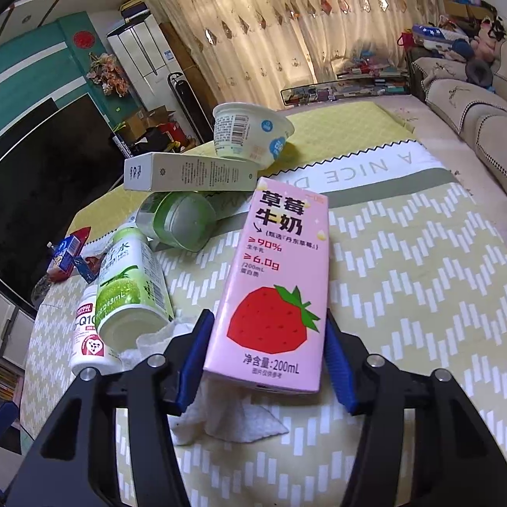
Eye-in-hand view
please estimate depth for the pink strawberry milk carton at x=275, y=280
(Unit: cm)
11.6 cm.
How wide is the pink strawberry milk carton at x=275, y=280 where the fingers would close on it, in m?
0.050 m.
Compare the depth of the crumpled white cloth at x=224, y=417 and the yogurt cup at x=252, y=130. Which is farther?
The yogurt cup.
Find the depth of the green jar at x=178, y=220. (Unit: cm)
19.5 cm.
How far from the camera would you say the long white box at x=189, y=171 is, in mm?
185 mm.
